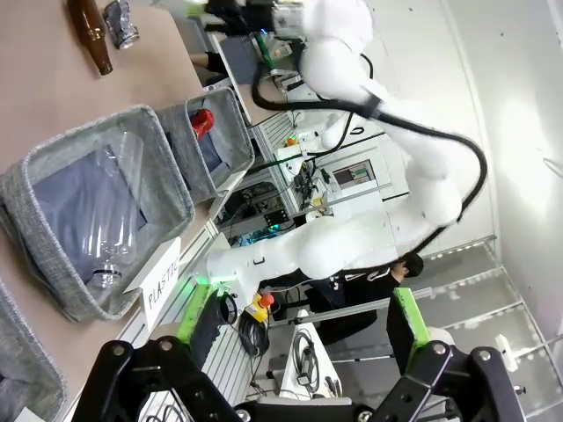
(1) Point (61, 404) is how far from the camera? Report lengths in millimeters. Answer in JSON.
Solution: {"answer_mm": 228}
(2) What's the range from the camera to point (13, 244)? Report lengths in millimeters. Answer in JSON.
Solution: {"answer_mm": 291}
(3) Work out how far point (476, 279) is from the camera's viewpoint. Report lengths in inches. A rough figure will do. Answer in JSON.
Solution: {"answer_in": 118}
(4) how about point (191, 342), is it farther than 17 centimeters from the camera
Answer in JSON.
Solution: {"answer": false}
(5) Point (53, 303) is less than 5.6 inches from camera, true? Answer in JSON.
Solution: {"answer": false}
